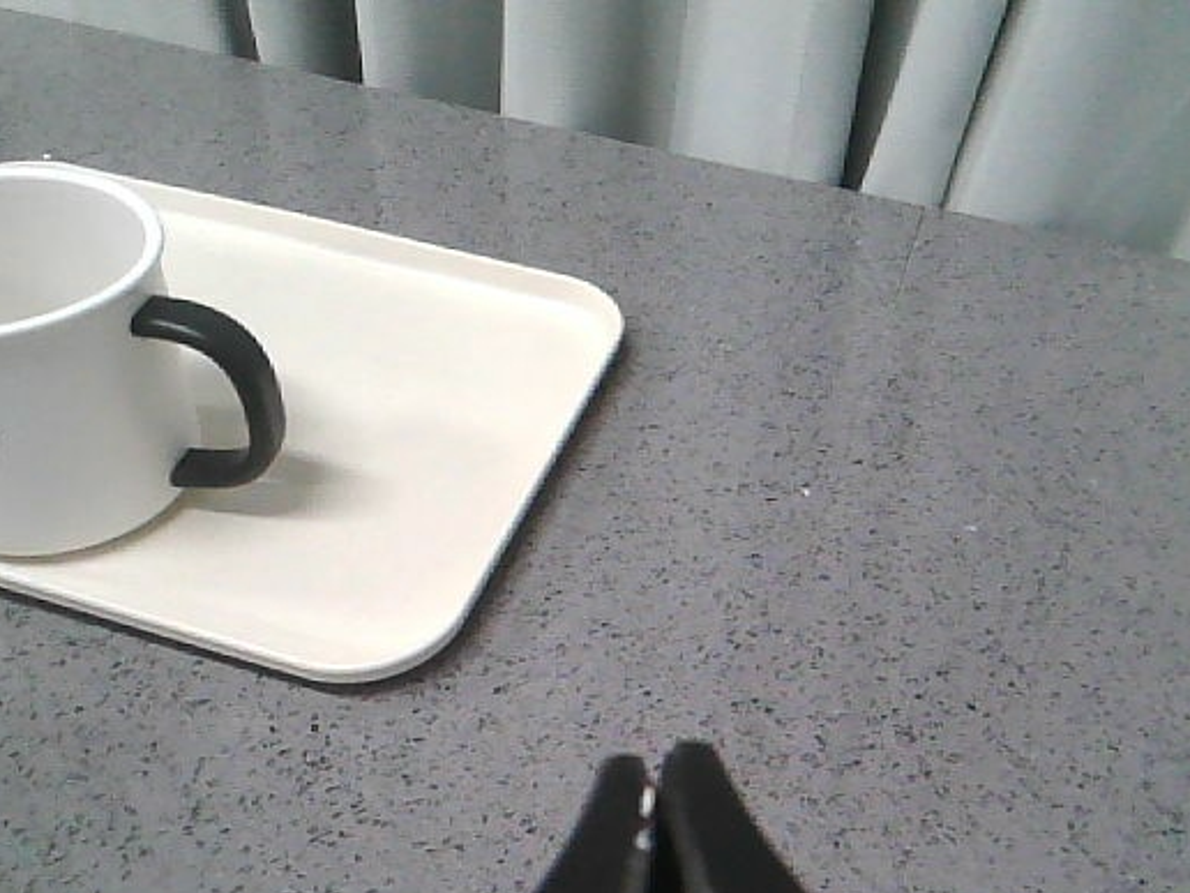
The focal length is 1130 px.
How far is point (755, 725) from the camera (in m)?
0.329
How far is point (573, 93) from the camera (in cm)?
59.6
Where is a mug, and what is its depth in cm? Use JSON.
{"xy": [61, 428], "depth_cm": 31.9}
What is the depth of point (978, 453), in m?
0.428
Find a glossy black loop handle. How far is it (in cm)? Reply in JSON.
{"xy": [192, 324], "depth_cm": 32.3}
